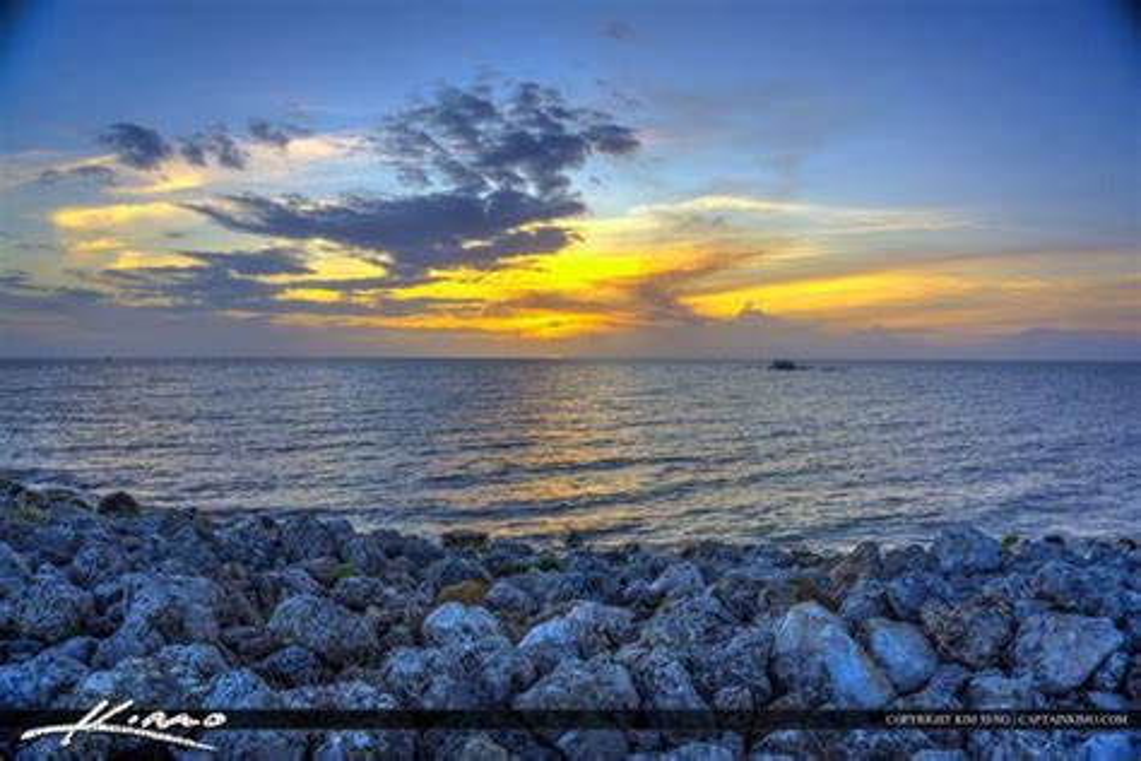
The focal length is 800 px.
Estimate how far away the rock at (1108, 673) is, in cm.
512.9
